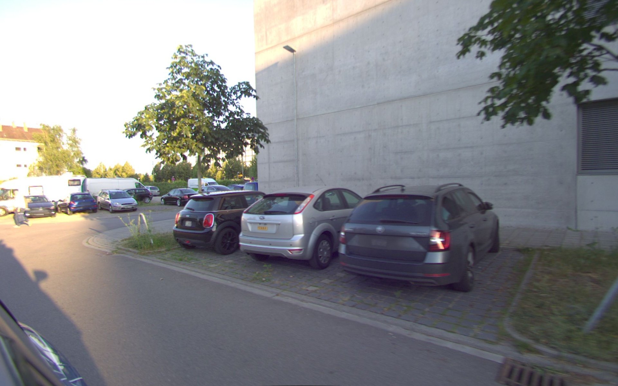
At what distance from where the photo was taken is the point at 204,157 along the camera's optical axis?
8.94 metres

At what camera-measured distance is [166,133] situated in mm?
9012

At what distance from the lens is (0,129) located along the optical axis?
54997 millimetres

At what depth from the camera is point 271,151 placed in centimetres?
1510

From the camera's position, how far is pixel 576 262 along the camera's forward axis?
5.10m

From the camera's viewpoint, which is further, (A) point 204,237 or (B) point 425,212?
(A) point 204,237

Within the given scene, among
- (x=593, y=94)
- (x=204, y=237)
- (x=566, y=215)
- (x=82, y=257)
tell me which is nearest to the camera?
(x=593, y=94)

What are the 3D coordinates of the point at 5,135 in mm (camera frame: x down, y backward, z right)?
(-9249, -54487, -50713)

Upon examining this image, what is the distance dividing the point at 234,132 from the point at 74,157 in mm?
54310

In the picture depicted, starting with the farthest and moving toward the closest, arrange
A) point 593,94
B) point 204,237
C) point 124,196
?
point 124,196
point 204,237
point 593,94

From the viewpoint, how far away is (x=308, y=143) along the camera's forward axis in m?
13.8

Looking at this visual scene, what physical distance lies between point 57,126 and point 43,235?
4949 centimetres

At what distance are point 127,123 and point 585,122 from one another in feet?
40.5

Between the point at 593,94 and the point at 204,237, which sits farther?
the point at 204,237

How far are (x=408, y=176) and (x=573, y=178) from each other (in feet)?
14.4

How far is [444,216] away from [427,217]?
27 centimetres

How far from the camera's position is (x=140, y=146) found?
8761 millimetres

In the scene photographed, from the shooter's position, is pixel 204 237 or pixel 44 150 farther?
pixel 44 150

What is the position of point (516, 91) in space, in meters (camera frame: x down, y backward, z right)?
(-1.20, -3.94, 2.60)

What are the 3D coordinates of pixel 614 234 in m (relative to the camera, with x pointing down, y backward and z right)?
(0.95, -7.34, 7.11)

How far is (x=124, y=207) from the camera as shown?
22529 millimetres

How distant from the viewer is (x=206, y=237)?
719cm

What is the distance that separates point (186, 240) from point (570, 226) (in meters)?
9.71
